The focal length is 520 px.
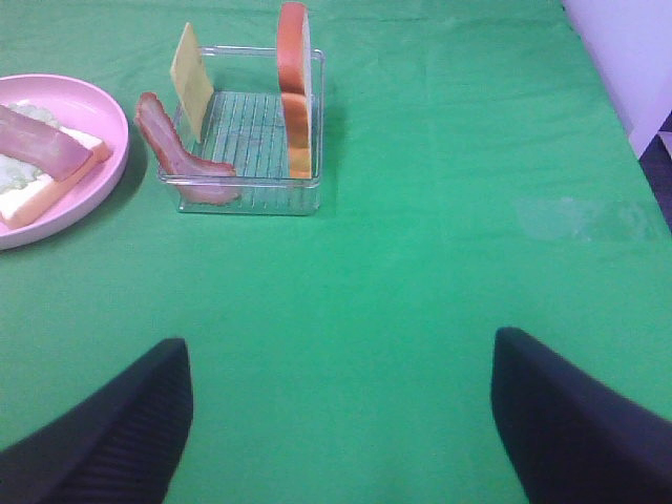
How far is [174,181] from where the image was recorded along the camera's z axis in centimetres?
43.0

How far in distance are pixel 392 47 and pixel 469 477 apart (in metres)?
0.474

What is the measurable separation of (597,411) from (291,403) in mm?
295

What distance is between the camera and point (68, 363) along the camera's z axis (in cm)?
36.8

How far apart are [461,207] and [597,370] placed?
170 mm

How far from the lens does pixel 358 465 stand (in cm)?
33.3

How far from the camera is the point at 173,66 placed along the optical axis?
1.506 ft

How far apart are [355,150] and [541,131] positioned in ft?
0.633

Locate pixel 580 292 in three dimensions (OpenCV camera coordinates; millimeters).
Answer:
(193, 47, 419)

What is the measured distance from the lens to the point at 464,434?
34.7 cm

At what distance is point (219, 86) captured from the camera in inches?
22.39

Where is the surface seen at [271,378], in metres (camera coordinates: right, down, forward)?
(-0.045, 0.101, 0.366)

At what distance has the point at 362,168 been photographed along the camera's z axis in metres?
0.498

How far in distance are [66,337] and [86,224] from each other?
10.6 centimetres

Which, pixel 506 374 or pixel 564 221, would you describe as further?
pixel 564 221

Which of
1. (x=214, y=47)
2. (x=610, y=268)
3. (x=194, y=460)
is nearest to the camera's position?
(x=194, y=460)

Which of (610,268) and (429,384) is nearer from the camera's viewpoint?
(429,384)

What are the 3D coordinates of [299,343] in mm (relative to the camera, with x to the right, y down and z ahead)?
(-27, 81, 383)

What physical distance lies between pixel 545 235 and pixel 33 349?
409 millimetres

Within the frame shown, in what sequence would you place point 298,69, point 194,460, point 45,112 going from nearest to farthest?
point 194,460
point 298,69
point 45,112

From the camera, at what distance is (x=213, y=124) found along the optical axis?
0.530 m

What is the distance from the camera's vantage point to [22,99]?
20.56 inches
